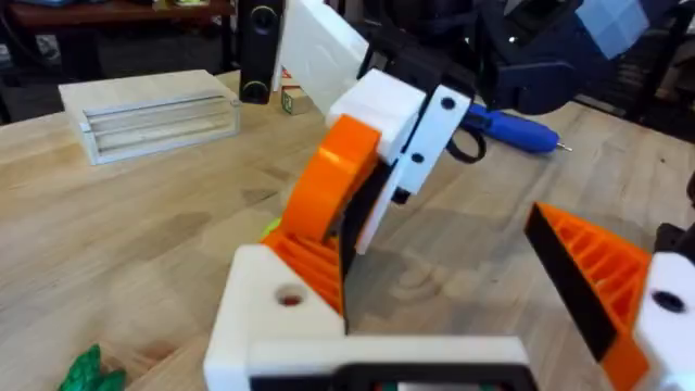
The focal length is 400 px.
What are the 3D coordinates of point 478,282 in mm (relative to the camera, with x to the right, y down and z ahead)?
(134, 83, 395)

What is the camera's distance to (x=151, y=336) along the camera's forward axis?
0.982 ft

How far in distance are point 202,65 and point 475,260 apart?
2.98 m

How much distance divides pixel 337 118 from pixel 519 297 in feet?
1.01

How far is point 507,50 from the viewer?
0.850 feet

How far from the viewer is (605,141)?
72.5cm

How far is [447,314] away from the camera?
0.36 metres

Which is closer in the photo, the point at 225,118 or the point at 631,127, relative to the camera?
the point at 225,118

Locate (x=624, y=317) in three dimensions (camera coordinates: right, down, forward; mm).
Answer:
(81, 34, 114)

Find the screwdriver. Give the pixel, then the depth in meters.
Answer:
[516, 128], 0.623 meters

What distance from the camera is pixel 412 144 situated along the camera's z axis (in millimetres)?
222

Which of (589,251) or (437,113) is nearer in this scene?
(589,251)

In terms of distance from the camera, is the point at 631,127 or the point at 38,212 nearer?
the point at 38,212

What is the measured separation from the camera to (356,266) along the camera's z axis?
1.272 ft

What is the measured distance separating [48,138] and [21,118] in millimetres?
2085

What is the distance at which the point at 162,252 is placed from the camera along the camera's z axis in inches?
14.40

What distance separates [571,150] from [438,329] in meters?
0.49

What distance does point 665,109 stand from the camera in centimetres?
162.5
